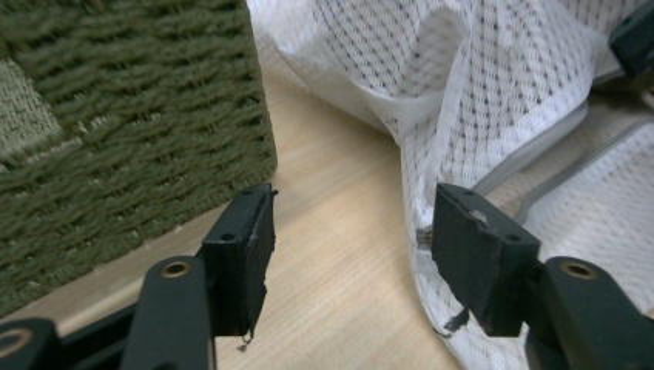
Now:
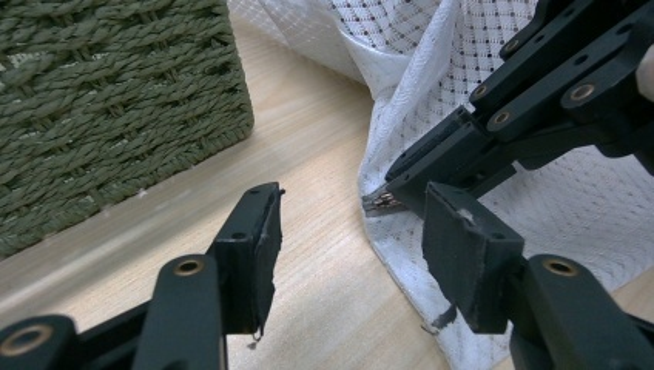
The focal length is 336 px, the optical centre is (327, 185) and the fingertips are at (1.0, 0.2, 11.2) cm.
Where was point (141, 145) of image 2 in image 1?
[182, 187]
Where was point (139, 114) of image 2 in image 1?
[183, 161]
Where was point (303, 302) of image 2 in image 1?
[324, 330]
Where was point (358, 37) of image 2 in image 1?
[377, 89]
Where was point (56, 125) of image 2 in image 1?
[117, 172]
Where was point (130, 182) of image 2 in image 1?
[169, 219]
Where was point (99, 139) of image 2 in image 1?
[148, 183]
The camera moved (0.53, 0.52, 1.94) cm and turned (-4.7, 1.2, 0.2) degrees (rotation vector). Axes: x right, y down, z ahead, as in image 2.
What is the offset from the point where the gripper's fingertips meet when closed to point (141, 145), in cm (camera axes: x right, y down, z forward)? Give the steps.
In image 1: (182, 187)
Lens distortion: small
Without the rotation = (182, 187) rotated by (4.7, -1.2, -0.2) degrees = (173, 160)
Parallax in x = 173 - 141 = 32 px
Pixels from centre = 173 - 327 = -154 px
Depth = (focal length × move right - pixels from centre × move ahead) / parallax = (336 × 0.53 - (-154) × 1.94) / 32 = (178.08 - (-298.76)) / 32 = 476.84 / 32 = 14.9 cm
Right of the camera = (x - centre x) × depth / focal length = (141 - 327) × 14.9 / 336 = -8.2 cm
Down from the camera = (y - centre y) × depth / focal length = (145 - 185) × 14.9 / 336 = -1.8 cm
Offset = (right, down, depth) - fingertips = (-8.2, -1.8, 14.9) - (1.0, 0.2, 11.2) = (-9.2, -2.0, 3.7) cm
Is that point where the fingertips would close? no
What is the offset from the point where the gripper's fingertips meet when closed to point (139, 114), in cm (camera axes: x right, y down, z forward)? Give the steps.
In image 1: (183, 161)
Lens distortion: small
Without the rotation = (183, 161) rotated by (4.7, -1.2, -0.2) degrees = (173, 133)
Parallax in x = 173 - 139 = 34 px
Pixels from centre = 173 - 327 = -154 px
Depth = (focal length × move right - pixels from centre × move ahead) / parallax = (336 × 0.53 - (-154) × 1.94) / 34 = (178.08 - (-298.76)) / 34 = 476.84 / 34 = 14.0 cm
Right of the camera = (x - centre x) × depth / focal length = (139 - 327) × 14.0 / 336 = -7.8 cm
Down from the camera = (y - centre y) × depth / focal length = (114 - 185) × 14.0 / 336 = -3.0 cm
Offset = (right, down, depth) - fingertips = (-7.8, -3.0, 14.0) - (1.0, 0.2, 11.2) = (-8.8, -3.2, 2.8) cm
Is that point where the fingertips would close? no
